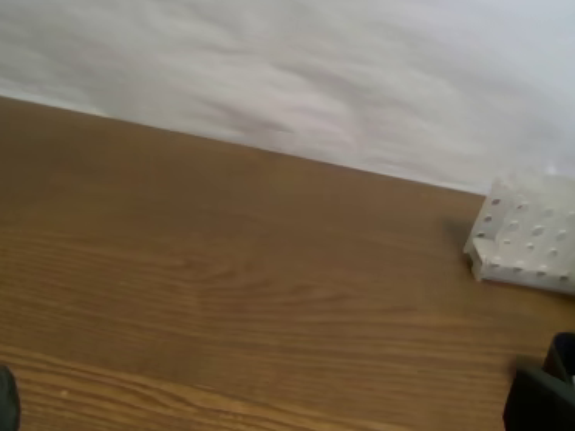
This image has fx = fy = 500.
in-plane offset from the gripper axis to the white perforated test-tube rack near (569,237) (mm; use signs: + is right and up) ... (254, -142)
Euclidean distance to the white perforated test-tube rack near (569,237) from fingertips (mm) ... 440
